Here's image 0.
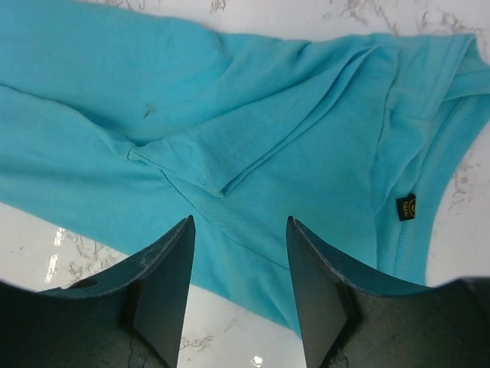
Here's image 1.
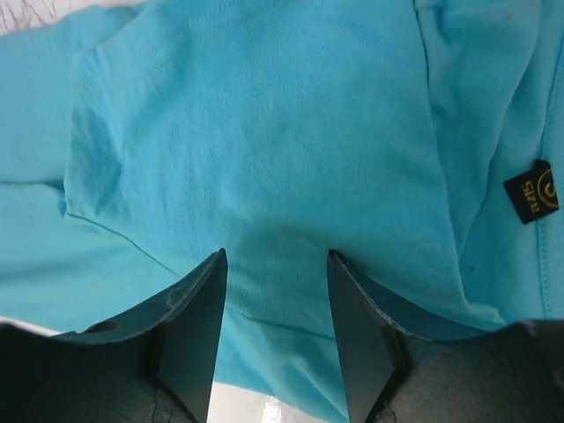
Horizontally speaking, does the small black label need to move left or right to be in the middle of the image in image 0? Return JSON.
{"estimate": "left"}
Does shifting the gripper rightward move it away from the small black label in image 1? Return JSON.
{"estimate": false}
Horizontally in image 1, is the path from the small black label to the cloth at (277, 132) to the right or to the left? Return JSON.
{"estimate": "left"}
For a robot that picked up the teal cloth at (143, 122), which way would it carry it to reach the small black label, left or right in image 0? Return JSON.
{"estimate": "right"}
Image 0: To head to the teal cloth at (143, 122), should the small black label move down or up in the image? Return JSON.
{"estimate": "up"}
